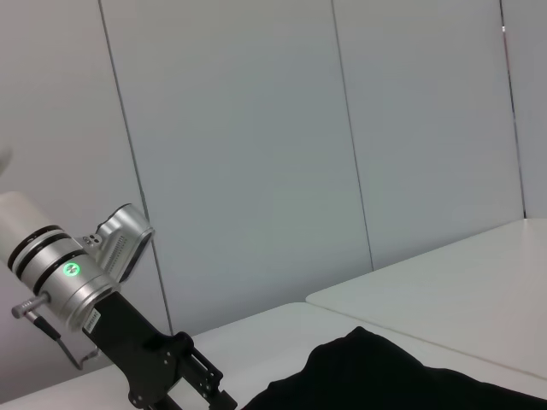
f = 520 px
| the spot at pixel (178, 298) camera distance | 833 mm |
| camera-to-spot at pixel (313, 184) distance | 923 mm |
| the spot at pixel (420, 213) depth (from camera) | 1029 mm |
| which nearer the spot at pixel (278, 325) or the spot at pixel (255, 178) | the spot at pixel (278, 325) |
